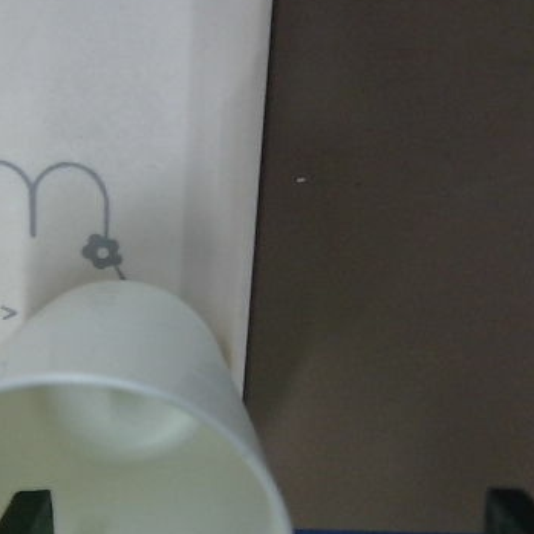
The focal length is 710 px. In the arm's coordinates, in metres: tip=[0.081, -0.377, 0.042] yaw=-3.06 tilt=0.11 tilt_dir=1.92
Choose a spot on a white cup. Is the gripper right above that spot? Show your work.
White cup: pixel (110, 407)
Spot straight below the gripper: (258, 405)
Offset right in the picture ≈ -0.044 m
Offset up in the picture ≈ 0.002 m
Picture right, in the arm's axes = (cos(yaw), sin(yaw)) = (cos(-3.06), sin(-3.06)) = (-0.997, -0.082)
Picture up, in the arm's axes = (-sin(yaw), cos(yaw)) = (0.082, -0.997)
Move = offset right × picture right + offset up × picture up = -0.044 × (-0.997, -0.082) + 0.002 × (0.082, -0.997) = (0.044, 0.002) m
Goal = tip + move = (0.081, -0.377) + (0.044, 0.002) = (0.125, -0.375) m
Distance to move = √(0.044² + 0.002²) = 0.044 m
Lined up (within 0.02 m)? 0.044 ≥ 0.02, so no
